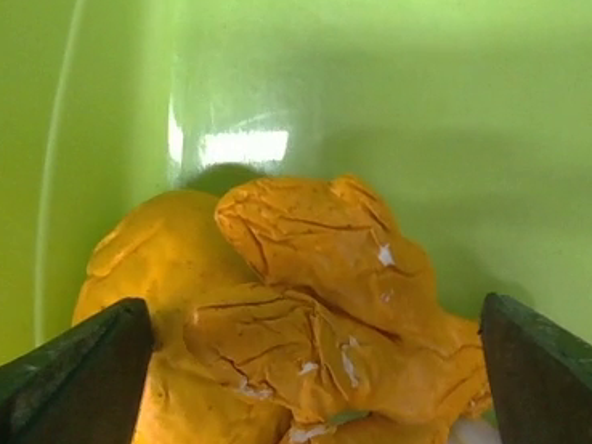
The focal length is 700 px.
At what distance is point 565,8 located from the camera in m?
0.170

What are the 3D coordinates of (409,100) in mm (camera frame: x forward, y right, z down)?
(182, 30, -32)

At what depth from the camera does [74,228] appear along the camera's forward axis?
17.9 cm

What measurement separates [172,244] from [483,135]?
8.5 cm

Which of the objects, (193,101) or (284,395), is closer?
(284,395)

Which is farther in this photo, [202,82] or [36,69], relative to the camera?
[202,82]

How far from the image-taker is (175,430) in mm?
153

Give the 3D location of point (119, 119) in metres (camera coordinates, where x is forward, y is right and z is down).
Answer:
(0.188, -0.047, -0.028)

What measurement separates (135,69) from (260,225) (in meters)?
0.066

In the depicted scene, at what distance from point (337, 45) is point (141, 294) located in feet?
0.266

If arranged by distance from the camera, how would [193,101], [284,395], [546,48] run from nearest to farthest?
1. [284,395]
2. [546,48]
3. [193,101]

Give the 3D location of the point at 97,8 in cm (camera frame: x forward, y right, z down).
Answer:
(17.2, -4.9, -5.2)

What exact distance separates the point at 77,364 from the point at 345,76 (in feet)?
0.355

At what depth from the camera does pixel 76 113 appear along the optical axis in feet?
0.568

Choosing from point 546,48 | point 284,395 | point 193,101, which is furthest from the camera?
point 193,101

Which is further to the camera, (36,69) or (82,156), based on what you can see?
(82,156)

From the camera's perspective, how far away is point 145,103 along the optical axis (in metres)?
0.194

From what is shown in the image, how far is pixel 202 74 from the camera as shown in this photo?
19.2 cm

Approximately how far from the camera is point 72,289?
0.182 m

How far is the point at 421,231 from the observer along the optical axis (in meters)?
0.189

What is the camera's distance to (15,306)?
16.5 centimetres

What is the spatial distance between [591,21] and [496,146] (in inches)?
1.50
